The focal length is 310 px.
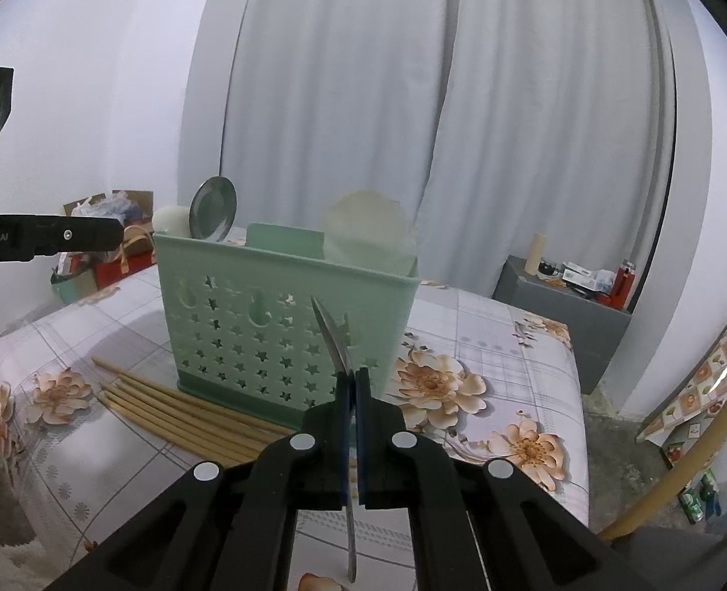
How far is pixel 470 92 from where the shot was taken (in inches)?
37.69

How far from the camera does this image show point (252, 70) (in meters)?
1.102

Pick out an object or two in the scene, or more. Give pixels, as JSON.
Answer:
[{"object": "slim metal utensil", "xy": [335, 348]}]

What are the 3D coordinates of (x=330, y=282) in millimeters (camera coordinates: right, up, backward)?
(-18, 7, -171)

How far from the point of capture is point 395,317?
0.174 metres

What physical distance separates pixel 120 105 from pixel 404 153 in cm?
142.5

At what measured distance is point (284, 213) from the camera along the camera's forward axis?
4.580ft

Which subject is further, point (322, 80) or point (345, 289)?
point (322, 80)

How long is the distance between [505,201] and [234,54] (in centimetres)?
141.2

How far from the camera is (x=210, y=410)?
225 millimetres

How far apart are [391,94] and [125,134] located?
1262 mm

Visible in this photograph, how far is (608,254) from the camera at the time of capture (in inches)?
43.54

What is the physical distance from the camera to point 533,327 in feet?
1.536

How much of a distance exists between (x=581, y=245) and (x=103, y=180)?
7.830 feet

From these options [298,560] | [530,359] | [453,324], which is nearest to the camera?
[298,560]

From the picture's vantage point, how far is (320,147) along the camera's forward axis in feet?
4.061

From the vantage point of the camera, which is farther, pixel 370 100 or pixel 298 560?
pixel 370 100

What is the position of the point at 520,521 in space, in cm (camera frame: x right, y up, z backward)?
(3.5, -4.8, -4.7)
